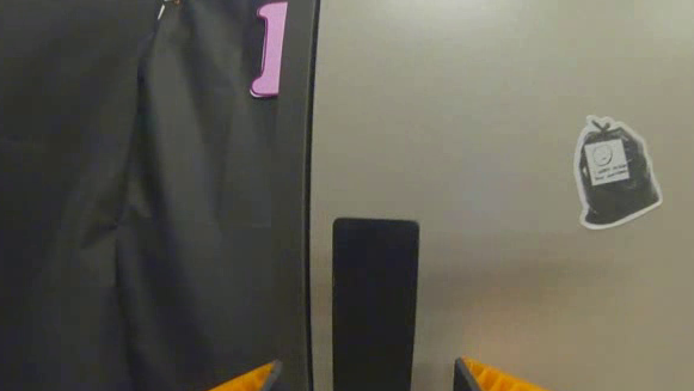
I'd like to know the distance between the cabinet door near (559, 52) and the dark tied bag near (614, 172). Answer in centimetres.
Best guess: 5.7cm.
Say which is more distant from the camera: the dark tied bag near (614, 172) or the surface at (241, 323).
The surface at (241, 323) is farther.
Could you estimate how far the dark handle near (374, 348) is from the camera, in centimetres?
About 13.5cm.
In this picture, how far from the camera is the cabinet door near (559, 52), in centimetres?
The depth is 12.5cm.
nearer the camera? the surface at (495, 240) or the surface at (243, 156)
The closer one is the surface at (495, 240).
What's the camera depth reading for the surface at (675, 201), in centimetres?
11.4cm, roughly.
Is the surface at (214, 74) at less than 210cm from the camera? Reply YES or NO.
YES.
